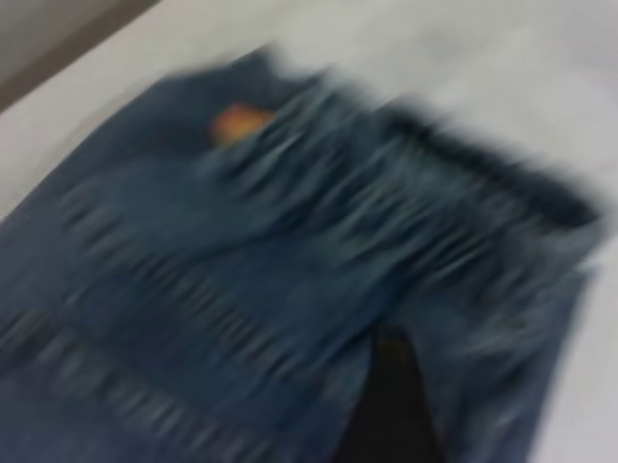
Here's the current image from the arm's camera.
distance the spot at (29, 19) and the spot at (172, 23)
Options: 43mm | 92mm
92mm

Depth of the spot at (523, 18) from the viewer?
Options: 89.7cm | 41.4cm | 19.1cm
41.4cm

